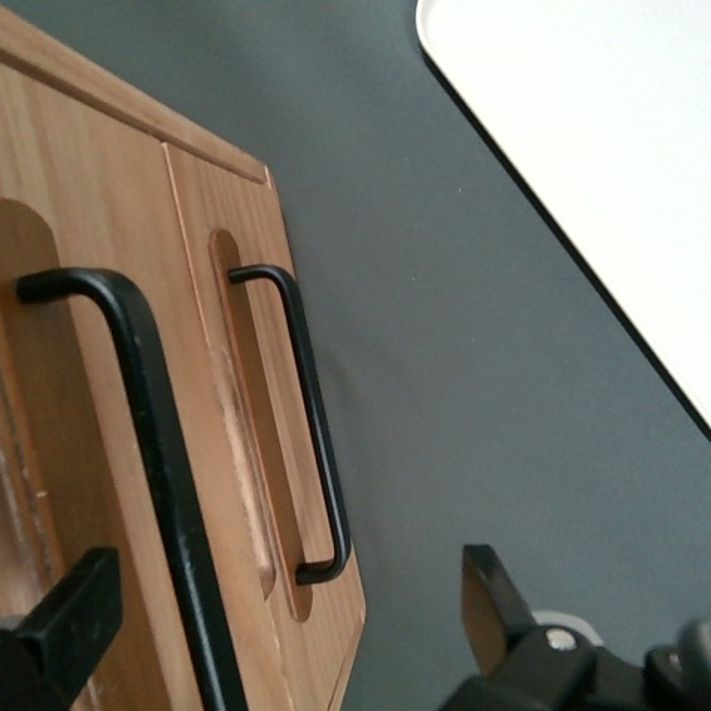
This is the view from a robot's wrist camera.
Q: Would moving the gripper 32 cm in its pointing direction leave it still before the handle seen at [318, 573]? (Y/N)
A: N
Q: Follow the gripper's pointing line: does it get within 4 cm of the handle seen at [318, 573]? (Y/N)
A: N
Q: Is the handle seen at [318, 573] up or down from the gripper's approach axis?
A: down
